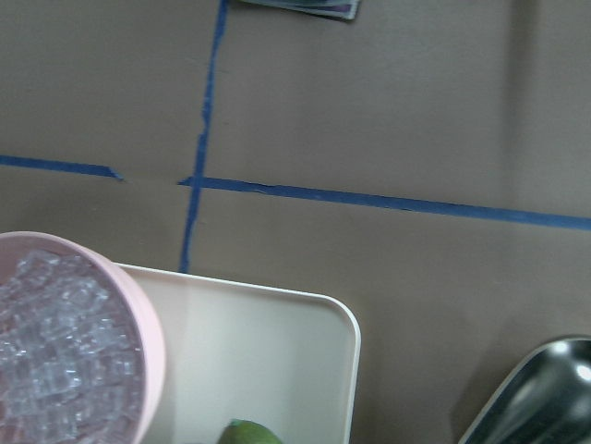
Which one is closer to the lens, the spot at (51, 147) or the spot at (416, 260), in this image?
The spot at (416, 260)
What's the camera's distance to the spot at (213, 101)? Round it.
0.41 meters
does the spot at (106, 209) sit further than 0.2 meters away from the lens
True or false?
True
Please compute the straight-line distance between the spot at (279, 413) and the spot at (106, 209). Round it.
0.25 meters
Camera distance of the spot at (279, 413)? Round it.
0.37 meters
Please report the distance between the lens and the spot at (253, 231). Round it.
0.39 meters
